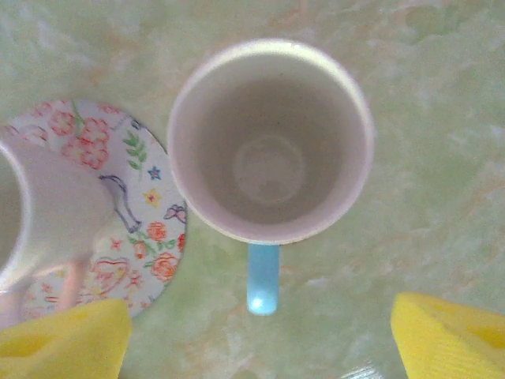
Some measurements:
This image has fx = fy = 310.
From the end effector fingertips to the flowered coaster at (118, 197) it is 7.1 inches.
Along the gripper's pointing direction, the blue cup at (268, 143) lies ahead of the fingertips by 6.2 inches.
In the plane normal to the approach direction, the tool must move to align with the blue cup at (268, 143) by 0.3 inches right and 0.3 inches up.
